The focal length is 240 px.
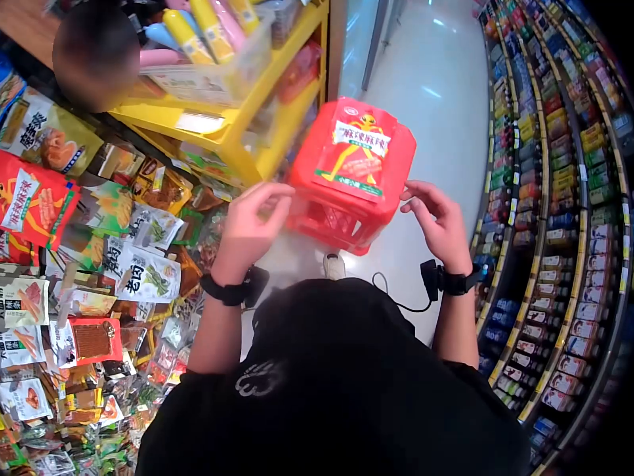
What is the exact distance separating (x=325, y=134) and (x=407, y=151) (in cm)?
22.7

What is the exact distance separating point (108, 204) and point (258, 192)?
0.619 meters

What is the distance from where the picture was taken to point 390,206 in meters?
0.600

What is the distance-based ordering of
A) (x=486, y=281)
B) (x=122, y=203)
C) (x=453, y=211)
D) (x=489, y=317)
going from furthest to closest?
1. (x=486, y=281)
2. (x=489, y=317)
3. (x=122, y=203)
4. (x=453, y=211)

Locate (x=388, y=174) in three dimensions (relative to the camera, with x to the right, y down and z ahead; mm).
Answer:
(183, -158, 586)

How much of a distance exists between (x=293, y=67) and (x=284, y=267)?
1.249 metres

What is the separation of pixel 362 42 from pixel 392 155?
1.146 meters

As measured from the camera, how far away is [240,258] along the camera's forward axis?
1.097 ft

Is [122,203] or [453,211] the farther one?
[122,203]

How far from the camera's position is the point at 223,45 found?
0.260m

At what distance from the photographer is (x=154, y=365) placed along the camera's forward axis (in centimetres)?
126.1

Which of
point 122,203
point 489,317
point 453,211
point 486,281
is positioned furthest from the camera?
point 486,281

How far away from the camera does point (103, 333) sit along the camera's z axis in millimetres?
553

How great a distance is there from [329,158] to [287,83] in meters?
0.253

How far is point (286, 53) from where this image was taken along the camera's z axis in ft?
1.207

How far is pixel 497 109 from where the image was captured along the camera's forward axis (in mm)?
1650

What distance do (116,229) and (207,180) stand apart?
0.386 m

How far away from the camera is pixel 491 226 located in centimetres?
143.7

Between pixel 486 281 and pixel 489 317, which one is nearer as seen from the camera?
pixel 489 317

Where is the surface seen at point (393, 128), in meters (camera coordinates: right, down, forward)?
(0.218, -0.296, 0.600)

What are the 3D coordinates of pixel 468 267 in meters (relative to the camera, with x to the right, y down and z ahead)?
(0.248, 0.049, 0.339)

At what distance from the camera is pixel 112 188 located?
568 millimetres
